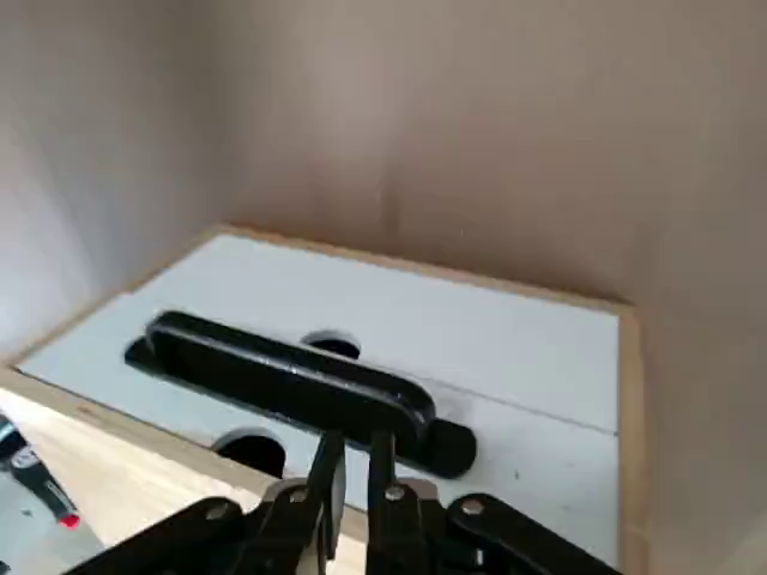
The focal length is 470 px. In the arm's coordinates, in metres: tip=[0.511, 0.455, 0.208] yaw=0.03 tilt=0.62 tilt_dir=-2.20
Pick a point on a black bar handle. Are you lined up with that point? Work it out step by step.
Black bar handle: at (294, 380)
Spot straight below the gripper: (494, 213)
Error right in the picture ≈ -0.055 m
Error up in the picture ≈ -0.024 m
Picture right, in the arm's axes = (cos(yaw), sin(yaw)) = (cos(0.03), sin(0.03)) = (1.000, 0.030)
Picture up, in the arm's axes = (-sin(yaw), cos(yaw)) = (-0.030, 1.000)
Move = error right * picture right + error up * picture up = -0.055 * (1.000, 0.030) + (-0.024) * (-0.030, 1.000) = (-0.054, -0.026) m
Goal = tip + move = (0.511, 0.455) + (-0.054, -0.026) = (0.457, 0.429) m
Length of the move = sqrt((-0.054)^2 + (-0.026)^2) = 0.060 m
Lined up (within 0.02 m)? 0.060 >= 0.02, so no
